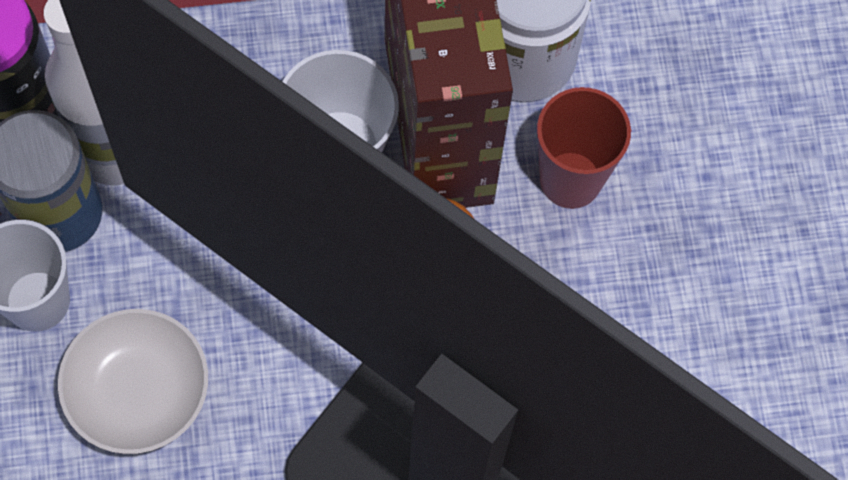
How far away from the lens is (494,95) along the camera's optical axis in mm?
1203

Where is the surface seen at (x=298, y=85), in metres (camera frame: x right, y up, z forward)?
(-0.093, 0.114, 1.360)

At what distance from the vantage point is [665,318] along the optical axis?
1370 mm

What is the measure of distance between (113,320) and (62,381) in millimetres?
58

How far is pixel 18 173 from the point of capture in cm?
126.6

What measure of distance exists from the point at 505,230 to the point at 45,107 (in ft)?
1.166

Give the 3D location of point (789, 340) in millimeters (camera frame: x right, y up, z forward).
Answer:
(272, -75, 1367)

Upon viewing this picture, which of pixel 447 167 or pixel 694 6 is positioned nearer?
pixel 447 167

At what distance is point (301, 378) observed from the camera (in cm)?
134.8

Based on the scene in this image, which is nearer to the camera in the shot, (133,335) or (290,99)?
(290,99)

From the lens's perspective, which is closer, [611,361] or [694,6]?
[611,361]

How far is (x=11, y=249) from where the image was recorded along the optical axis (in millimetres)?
1326

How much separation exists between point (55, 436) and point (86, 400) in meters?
0.034

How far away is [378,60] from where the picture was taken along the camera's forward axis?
1436 mm

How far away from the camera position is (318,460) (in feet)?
4.322

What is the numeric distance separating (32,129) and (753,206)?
0.540 m

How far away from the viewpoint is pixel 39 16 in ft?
8.063

